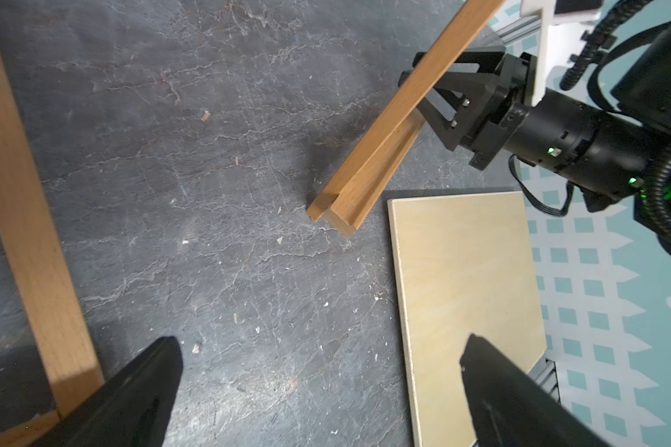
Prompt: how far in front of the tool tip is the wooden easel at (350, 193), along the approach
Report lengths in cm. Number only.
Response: 14.3

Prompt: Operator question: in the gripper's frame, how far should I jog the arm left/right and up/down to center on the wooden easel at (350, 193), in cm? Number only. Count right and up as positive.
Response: (2.6, -2.0)

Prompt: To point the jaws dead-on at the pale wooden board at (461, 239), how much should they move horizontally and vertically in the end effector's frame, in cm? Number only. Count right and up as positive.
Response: (21.0, -16.8)

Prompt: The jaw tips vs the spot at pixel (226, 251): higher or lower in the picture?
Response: lower

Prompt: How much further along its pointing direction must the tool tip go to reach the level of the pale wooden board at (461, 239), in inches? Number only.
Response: 11.4

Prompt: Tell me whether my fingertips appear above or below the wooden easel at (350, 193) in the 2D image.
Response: below

